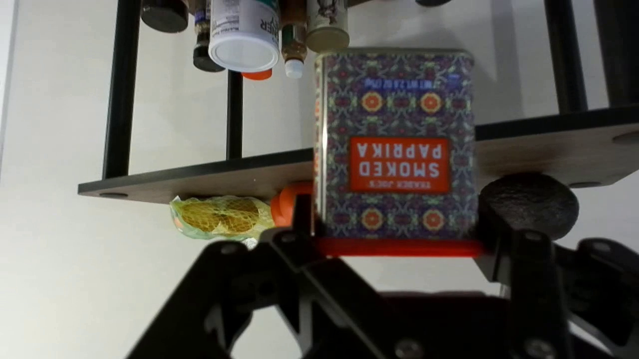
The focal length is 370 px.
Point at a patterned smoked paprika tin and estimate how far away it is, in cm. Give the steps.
Position in the image: (396, 119)
Opposite edges: (395, 238), (396, 48)
Size in the image = sqrt((396 - 395)^2 + (238 - 48)^2) = 190 px
True size ≈ 7.3 cm
Distance from the camera = focal length * true size / size in the image = 370 * 7.3 / 190 = 14.2 cm
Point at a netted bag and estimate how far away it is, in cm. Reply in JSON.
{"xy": [224, 217], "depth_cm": 49.6}
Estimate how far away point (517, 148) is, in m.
0.27
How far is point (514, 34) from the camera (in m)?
0.64
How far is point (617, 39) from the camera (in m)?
0.26
